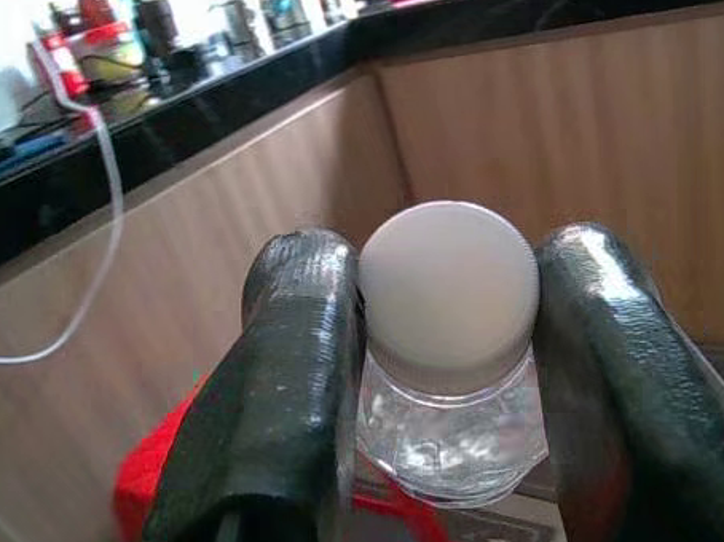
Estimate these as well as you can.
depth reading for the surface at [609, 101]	1123 mm
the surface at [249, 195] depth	1086 mm
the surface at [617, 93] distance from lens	1106 mm
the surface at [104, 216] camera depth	901 mm
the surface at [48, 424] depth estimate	862 mm
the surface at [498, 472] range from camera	113 mm
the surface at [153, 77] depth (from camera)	1230 mm
